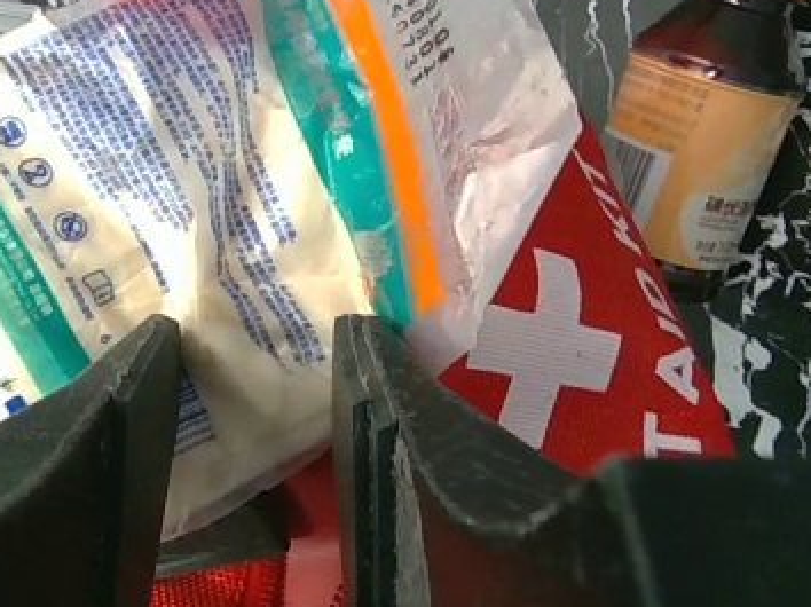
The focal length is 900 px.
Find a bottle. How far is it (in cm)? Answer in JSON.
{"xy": [711, 90], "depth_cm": 21.9}
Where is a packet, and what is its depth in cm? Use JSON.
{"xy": [305, 124], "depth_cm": 15.1}
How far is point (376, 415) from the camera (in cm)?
9.7
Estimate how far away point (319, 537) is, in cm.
14.7
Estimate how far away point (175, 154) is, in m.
0.148
